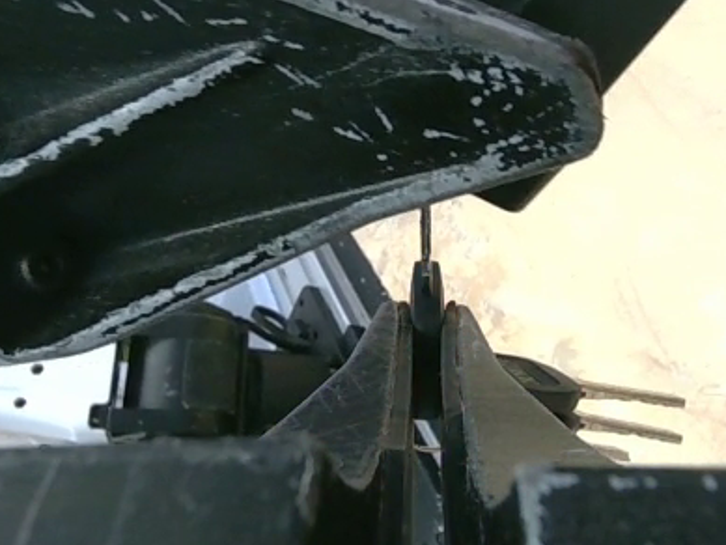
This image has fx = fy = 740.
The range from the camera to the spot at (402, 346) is 12 centimeters.
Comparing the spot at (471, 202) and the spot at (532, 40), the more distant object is the spot at (471, 202).
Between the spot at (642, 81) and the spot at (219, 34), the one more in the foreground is the spot at (219, 34).
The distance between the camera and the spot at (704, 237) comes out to 28 centimeters.
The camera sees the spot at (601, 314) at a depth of 32 centimeters.
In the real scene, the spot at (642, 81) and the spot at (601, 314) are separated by 11 centimeters, point to point.
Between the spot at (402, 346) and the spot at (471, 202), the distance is 31 centimeters.
